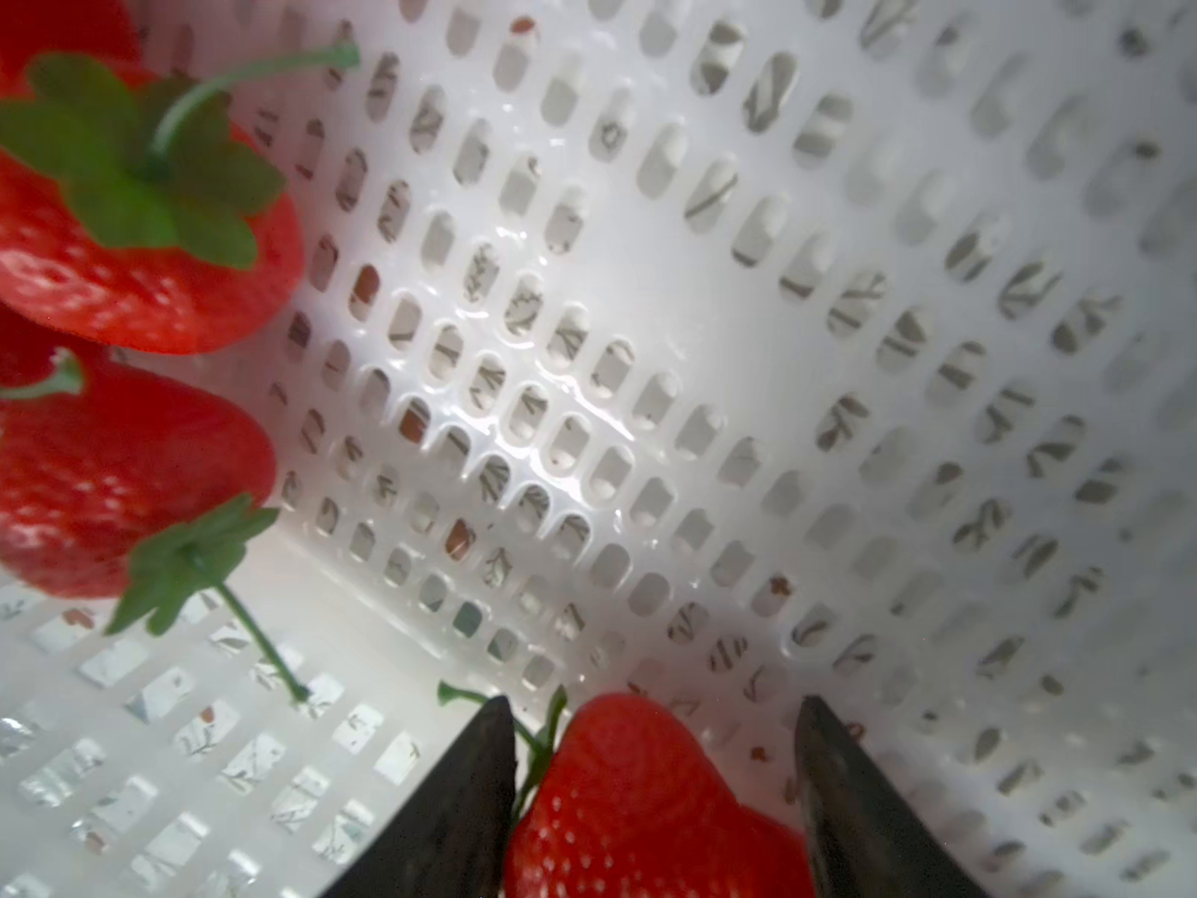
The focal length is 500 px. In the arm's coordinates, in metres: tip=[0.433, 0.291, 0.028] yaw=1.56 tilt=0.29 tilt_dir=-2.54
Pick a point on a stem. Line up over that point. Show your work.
Stem: at (340, 57)
Going straight down, the gripper lands at: (675, 675)
Error right in the picture ≈ -0.057 m
Error up in the picture ≈ 0.110 m
Picture right, in the arm's axes = (cos(yaw), sin(yaw)) = (cos(1.56), sin(1.56)) = (0.011, 1.000)
Picture up, in the arm's axes = (-sin(yaw), cos(yaw)) = (-1.000, 0.011)
Move = error right · picture right + error up · picture up = -0.057 · (0.011, 1.000) + 0.110 · (-1.000, 0.011) = (-0.111, -0.056) m
Goal = tip + move = (0.433, 0.291) + (-0.111, -0.056) = (0.322, 0.235) m
Distance to move = √((-0.111)² + (-0.056)²) = 0.124 m
Lined up before moving (within 0.02 m)? 0.124 ≥ 0.02, so no
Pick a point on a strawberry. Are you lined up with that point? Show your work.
Strawberry: at (130, 219)
Going straight down, the gripper lands at: (675, 675)
Error right in the picture ≈ -0.068 m
Error up in the picture ≈ 0.081 m
Picture right, in the arm's axes = (cos(yaw), sin(yaw)) = (cos(1.56), sin(1.56)) = (0.011, 1.000)
Picture up, in the arm's axes = (-sin(yaw), cos(yaw)) = (-1.000, 0.011)
Move = error right · picture right + error up · picture up = -0.068 · (0.011, 1.000) + 0.081 · (-1.000, 0.011) = (-0.082, -0.067) m
Goal = tip + move = (0.433, 0.291) + (-0.082, -0.067) = (0.351, 0.224) m
Distance to move = √((-0.082)² + (-0.067)²) = 0.106 m
Lined up (within 0.02 m)? 0.106 ≥ 0.02, so no
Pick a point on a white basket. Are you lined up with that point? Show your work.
White basket: at (853, 328)
Going straight down, the gripper lands at: (675, 675)
Error right in the picture ≈ 0.030 m
Error up in the picture ≈ 0.068 m
Picture right, in the arm's axes = (cos(yaw), sin(yaw)) = (cos(1.56), sin(1.56)) = (0.011, 1.000)
Picture up, in the arm's axes = (-sin(yaw), cos(yaw)) = (-1.000, 0.011)
Move = error right · picture right + error up · picture up = 0.030 · (0.011, 1.000) + 0.068 · (-1.000, 0.011) = (-0.068, 0.031) m
Goal = tip + move = (0.433, 0.291) + (-0.068, 0.031) = (0.365, 0.322) m
Distance to move = √((-0.068)² + 0.031²) = 0.075 m
Lined up (within 0.02 m)? 0.075 ≥ 0.02, so no
